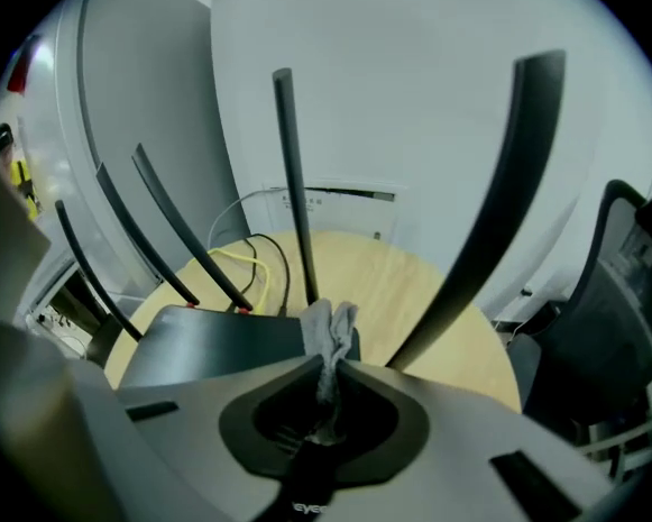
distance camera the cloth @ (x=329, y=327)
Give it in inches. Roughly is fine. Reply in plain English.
Close to 5 in.

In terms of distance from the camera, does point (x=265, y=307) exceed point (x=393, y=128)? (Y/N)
N.

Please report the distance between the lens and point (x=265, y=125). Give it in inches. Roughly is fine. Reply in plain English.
Around 12 in.

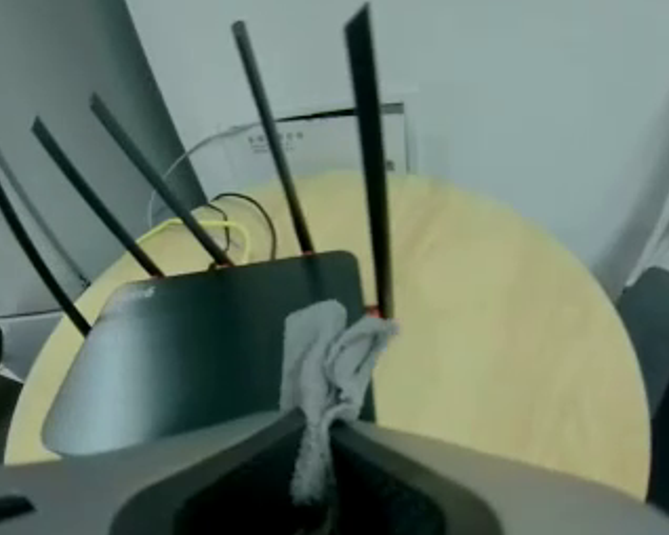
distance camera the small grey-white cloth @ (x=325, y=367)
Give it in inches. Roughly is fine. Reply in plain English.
Close to 5 in.

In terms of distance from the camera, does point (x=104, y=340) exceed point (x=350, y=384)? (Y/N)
Y.

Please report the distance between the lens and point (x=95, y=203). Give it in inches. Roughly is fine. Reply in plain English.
Around 10 in.

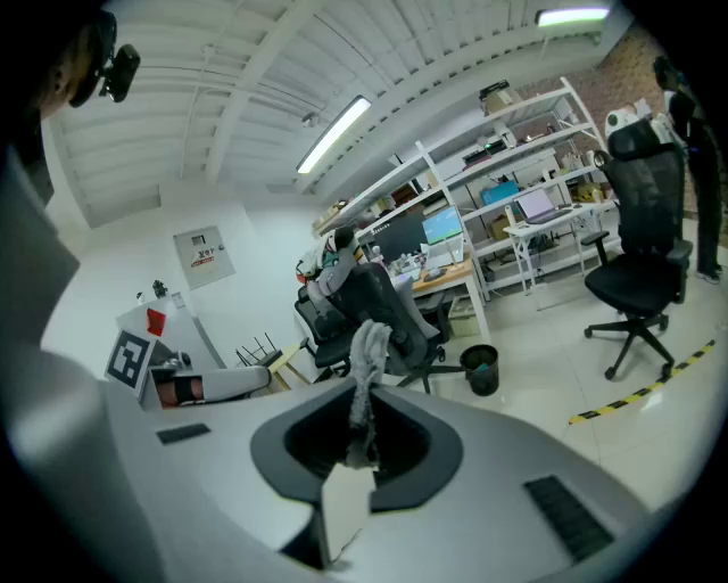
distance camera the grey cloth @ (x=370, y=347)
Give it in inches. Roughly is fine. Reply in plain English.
Close to 4 in.

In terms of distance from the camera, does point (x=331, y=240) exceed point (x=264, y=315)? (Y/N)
N.

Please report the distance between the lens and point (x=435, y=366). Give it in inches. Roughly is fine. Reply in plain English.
Around 49 in.

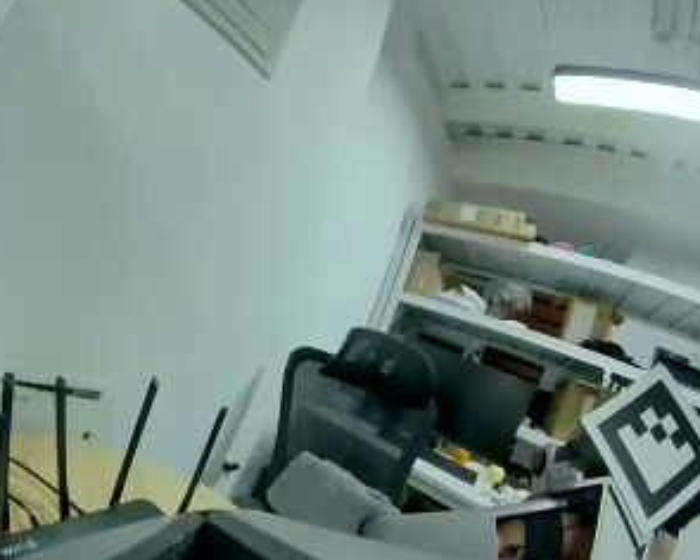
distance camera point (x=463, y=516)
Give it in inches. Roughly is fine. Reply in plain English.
Close to 7 in.

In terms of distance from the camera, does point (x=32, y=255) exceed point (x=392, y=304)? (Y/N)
N.

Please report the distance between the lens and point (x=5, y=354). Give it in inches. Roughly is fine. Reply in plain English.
Around 15 in.

